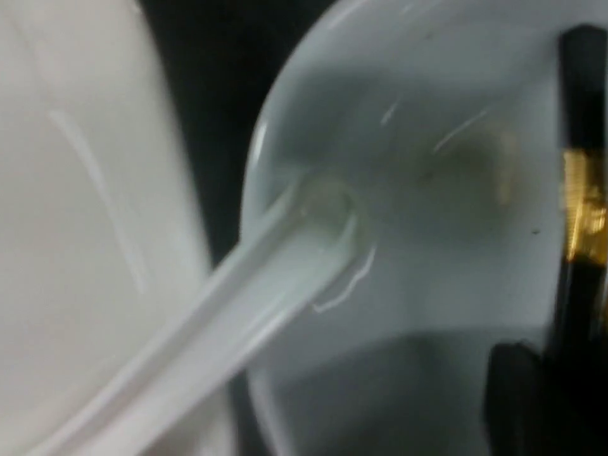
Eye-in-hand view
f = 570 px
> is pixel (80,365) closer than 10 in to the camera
Yes
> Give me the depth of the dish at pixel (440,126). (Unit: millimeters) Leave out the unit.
117
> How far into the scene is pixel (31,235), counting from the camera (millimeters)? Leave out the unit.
120
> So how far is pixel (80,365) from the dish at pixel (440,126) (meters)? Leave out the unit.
0.091
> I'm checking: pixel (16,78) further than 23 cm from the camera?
No
